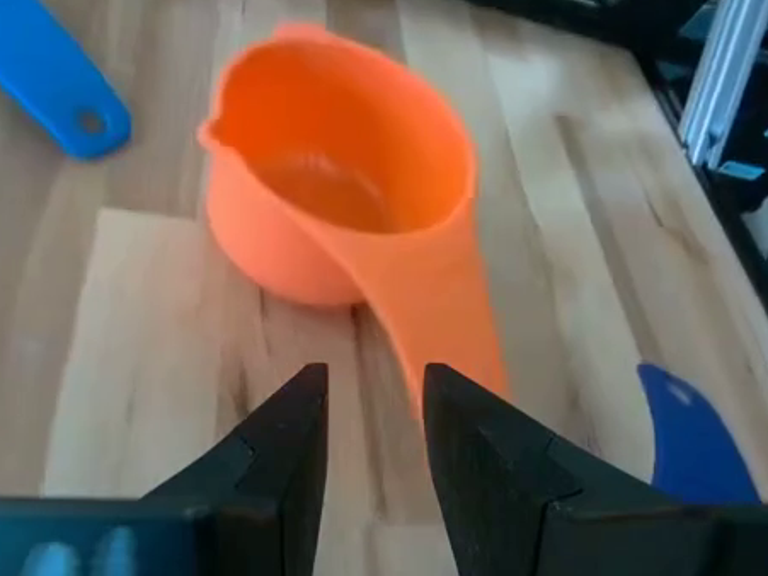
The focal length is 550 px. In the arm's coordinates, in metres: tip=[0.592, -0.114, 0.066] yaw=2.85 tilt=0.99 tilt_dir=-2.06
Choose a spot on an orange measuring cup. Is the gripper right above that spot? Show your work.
Orange measuring cup: pixel (341, 167)
Going straight down, the gripper lands at: (299, 488)
Error right in the picture ≈ 0.008 m
Error up in the picture ≈ 0.117 m
Picture right, in the arm's axes = (cos(yaw), sin(yaw)) = (cos(2.85), sin(2.85)) = (-0.958, 0.287)
Picture up, in the arm's axes = (-sin(yaw), cos(yaw)) = (-0.287, -0.958)
Move = error right × picture right + error up × picture up = 0.008 × (-0.958, 0.287) + 0.117 × (-0.287, -0.958) = (-0.041, -0.110) m
Target = tip + move = (0.592, -0.114) + (-0.041, -0.110) = (0.551, -0.224) m
Length of the move = √((-0.041)² + (-0.110)²) = 0.117 m
Lined up (within 0.02 m)? 0.117 ≥ 0.02, so no
